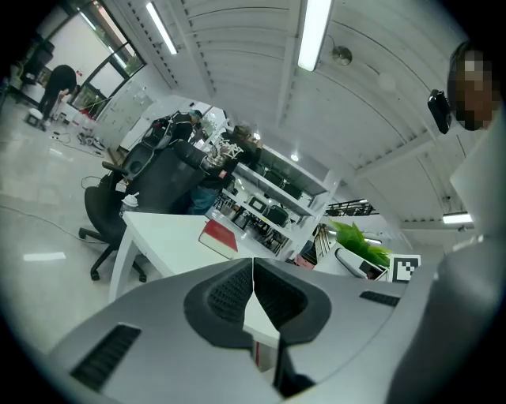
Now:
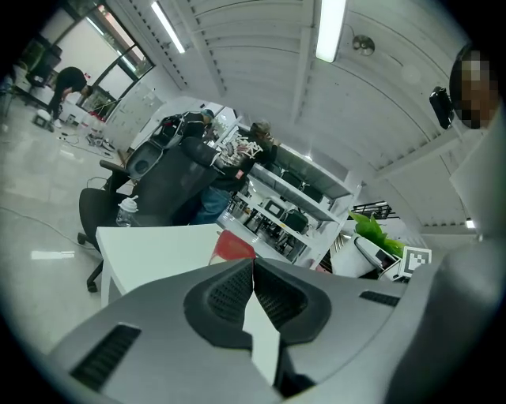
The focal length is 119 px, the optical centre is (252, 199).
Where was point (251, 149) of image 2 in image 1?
[232, 150]
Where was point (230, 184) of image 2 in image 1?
[215, 183]
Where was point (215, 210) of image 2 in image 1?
[203, 205]
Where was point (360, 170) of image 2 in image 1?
[341, 169]
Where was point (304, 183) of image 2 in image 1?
[285, 181]
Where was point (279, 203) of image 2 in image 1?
[262, 200]
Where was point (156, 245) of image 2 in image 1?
[161, 224]
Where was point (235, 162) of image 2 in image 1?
[218, 163]
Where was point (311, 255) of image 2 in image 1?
[292, 247]
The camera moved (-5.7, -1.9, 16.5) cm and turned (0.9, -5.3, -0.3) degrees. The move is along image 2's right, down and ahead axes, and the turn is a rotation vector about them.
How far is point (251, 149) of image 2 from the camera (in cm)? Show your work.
In image 1: (232, 150)
Lens distortion: small
With the camera's turn undone = (232, 150) rotated by (-0.9, 5.3, 0.3) degrees = (244, 153)
Shift in x = 244 - 251 = -7 px, too small to triangulate
Depth ≈ 104.1 cm
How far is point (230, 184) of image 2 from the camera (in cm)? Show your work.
In image 1: (215, 183)
Lens distortion: small
With the camera's turn undone = (215, 183) rotated by (-0.9, 5.3, 0.3) degrees = (227, 185)
Shift in x = 227 - 230 = -3 px, too small to triangulate
Depth ≈ 102.5 cm
